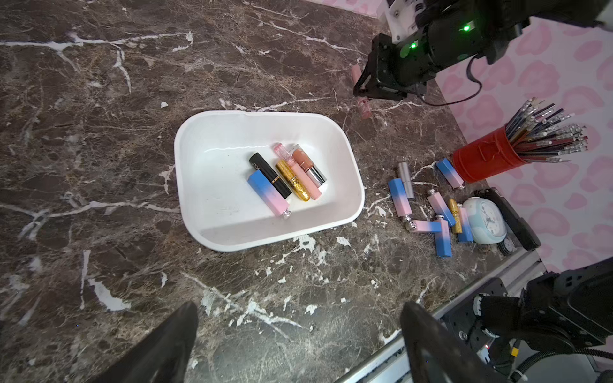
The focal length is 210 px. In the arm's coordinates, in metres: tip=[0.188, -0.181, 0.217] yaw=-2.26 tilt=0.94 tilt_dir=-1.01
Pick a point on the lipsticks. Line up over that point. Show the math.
Lipsticks: pixel (288, 178)
Where the gripper would land: (234, 296)
Gap right in the image ≈ 0.062 m
Gap up in the image ≈ 0.157 m
Image right, in the arm's axes = (cos(yaw), sin(yaw)) = (cos(-2.26), sin(-2.26)) = (-0.636, -0.772)
Image up, in the arm's axes = (-sin(yaw), cos(yaw)) = (0.772, -0.636)
Move = gap right · image right + gap up · image up = 0.062 · (-0.636, -0.772) + 0.157 · (0.772, -0.636) = (0.082, -0.148) m
Target = tip + move = (0.188, -0.181) + (0.082, -0.148) = (0.270, -0.329) m
Length of the move = √(0.082² + (-0.148)²) = 0.169 m
Lined up already (within 0.02 m)? 0.169 ≥ 0.02, so no
